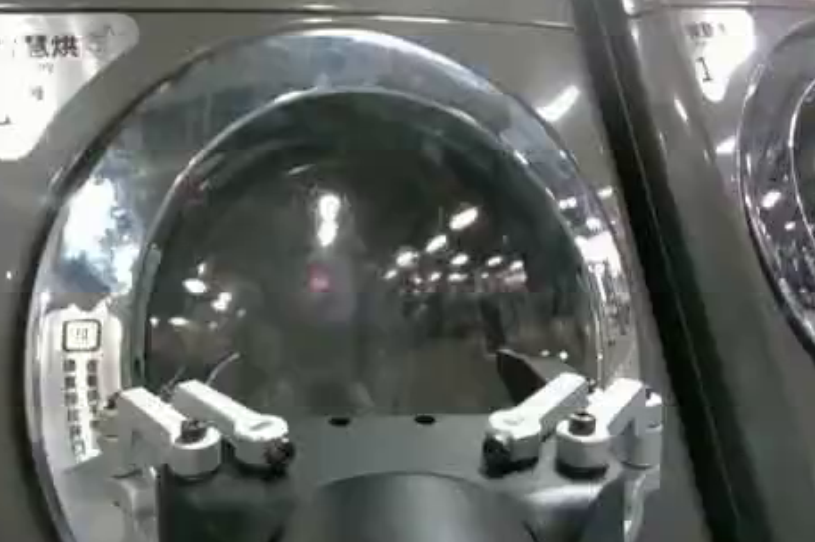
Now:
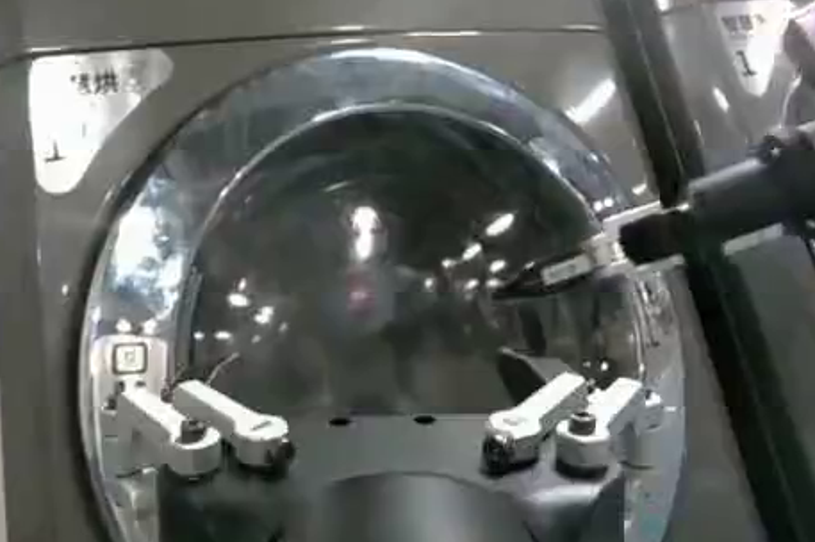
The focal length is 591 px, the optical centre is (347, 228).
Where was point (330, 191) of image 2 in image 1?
[294, 174]
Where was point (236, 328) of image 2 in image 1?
[192, 315]
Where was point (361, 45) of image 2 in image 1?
[333, 25]
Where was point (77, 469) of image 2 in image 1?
[23, 461]
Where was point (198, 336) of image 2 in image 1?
[154, 321]
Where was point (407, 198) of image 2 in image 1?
[374, 185]
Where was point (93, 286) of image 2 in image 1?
[43, 262]
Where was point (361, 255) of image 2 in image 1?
[323, 242]
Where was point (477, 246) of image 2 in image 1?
[442, 238]
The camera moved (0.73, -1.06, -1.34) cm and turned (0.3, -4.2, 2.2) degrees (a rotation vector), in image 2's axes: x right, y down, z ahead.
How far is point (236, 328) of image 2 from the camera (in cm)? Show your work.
Match in image 1: (192, 315)
Lens distortion: small
With the camera's turn undone = (192, 315) rotated by (-0.3, 4.2, -2.2) degrees = (241, 322)
Parallax in y = 322 − 328 = -6 px, too small to triangulate
Depth ≈ 49.2 cm
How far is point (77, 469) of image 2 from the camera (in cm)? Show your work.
Match in image 1: (23, 461)
Lens distortion: small
With the camera's turn undone = (23, 461) rotated by (-0.3, 4.2, -2.2) degrees = (85, 467)
Parallax in x = 85 − 77 = 8 px, too small to triangulate
Depth ≈ 42.0 cm
